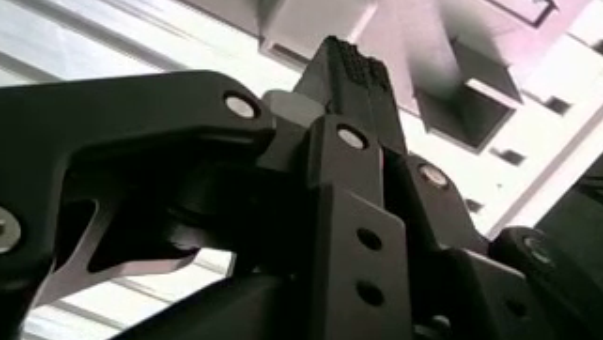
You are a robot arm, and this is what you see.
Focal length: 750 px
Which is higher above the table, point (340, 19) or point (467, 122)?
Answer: Point (340, 19)
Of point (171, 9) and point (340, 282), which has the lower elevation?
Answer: Point (171, 9)
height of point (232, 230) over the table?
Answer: 259 millimeters
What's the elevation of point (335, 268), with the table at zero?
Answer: 283 millimeters
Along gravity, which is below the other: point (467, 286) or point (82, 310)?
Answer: Point (82, 310)
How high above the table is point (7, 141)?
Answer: 276 millimeters
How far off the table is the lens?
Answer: 347 millimeters
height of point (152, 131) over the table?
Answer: 262 millimeters
